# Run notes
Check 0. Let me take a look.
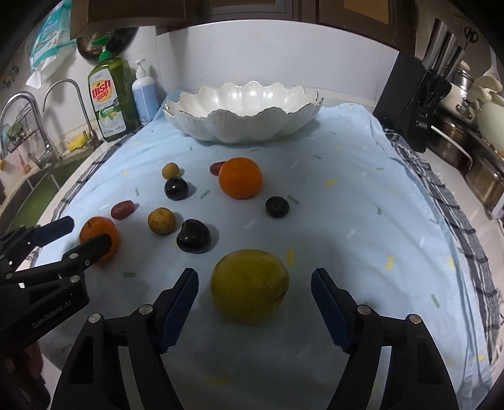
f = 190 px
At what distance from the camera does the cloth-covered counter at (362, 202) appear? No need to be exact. 191 mm
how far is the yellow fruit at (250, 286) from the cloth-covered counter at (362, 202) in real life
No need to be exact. 162 mm
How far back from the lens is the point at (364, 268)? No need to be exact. 140 mm
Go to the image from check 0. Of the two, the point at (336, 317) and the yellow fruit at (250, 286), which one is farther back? The yellow fruit at (250, 286)
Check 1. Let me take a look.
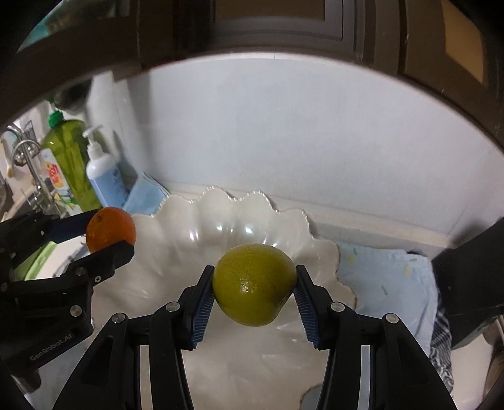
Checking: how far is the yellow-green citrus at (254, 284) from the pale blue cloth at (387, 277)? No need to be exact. 233 mm
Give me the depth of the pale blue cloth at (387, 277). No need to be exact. 217 mm
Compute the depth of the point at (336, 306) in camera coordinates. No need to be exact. 73 mm
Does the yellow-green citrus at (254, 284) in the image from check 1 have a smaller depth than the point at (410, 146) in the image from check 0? Yes
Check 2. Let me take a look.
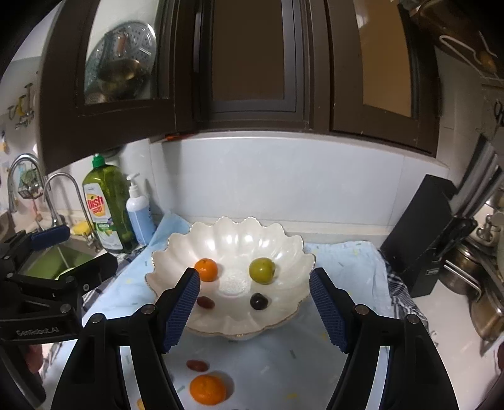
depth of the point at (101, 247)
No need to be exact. 438 mm
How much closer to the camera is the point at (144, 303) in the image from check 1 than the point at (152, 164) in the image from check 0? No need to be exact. 63 mm
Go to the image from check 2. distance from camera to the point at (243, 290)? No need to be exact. 326 mm
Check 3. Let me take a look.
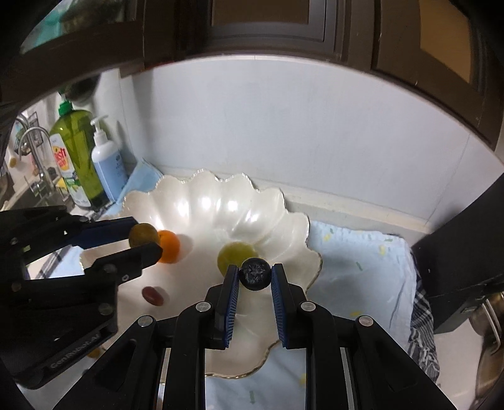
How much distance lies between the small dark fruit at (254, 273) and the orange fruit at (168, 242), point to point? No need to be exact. 157 mm
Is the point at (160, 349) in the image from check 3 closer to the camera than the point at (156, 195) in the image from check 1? Yes
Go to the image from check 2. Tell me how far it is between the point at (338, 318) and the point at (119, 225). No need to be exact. 477 mm
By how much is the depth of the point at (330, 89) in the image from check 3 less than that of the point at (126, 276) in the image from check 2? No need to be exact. 153 mm
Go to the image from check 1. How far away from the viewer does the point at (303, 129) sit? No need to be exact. 196 mm
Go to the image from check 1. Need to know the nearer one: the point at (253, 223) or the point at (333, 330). The point at (333, 330)
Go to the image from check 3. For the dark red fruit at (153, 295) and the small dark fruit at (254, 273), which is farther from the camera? The dark red fruit
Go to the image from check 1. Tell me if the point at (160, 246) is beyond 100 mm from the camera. Yes
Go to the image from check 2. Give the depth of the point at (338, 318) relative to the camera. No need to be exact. 69 mm
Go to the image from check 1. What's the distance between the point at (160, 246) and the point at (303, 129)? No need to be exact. 237 mm
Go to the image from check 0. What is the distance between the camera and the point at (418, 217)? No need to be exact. 173 mm
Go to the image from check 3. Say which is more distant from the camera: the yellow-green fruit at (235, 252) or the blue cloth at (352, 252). The blue cloth
